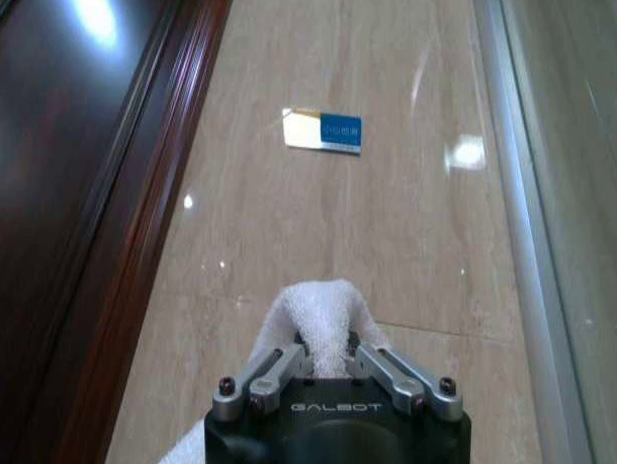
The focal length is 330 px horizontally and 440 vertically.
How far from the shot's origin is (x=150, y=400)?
0.39m

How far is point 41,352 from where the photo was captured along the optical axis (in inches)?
19.63

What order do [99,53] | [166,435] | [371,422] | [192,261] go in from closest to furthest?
[371,422] → [166,435] → [192,261] → [99,53]

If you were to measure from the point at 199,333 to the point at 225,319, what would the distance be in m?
0.03

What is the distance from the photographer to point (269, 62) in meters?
0.61

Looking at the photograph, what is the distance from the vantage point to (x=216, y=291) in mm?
441

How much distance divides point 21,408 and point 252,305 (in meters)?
0.36

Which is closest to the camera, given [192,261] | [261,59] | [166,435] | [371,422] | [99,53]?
[371,422]

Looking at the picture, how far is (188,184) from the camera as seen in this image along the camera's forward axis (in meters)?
0.51

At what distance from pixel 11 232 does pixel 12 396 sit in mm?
233

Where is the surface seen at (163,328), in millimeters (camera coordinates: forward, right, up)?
(422, -190, -94)

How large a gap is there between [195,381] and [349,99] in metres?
0.42

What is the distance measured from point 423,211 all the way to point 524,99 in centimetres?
22.7

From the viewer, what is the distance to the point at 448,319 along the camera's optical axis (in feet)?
1.40

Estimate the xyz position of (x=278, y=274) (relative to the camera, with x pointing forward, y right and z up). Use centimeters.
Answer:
(45.1, -4.2, -4.3)

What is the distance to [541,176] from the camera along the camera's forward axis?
1.526 ft

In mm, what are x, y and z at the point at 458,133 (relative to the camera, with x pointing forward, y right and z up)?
(549, 253, 125)

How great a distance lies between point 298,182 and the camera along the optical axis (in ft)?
1.67

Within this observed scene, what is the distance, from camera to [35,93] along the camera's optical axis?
710 millimetres

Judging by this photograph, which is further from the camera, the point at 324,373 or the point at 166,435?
the point at 166,435

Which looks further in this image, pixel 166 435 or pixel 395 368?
pixel 166 435

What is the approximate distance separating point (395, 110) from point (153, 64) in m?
0.56

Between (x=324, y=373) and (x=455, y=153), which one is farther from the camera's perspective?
(x=455, y=153)
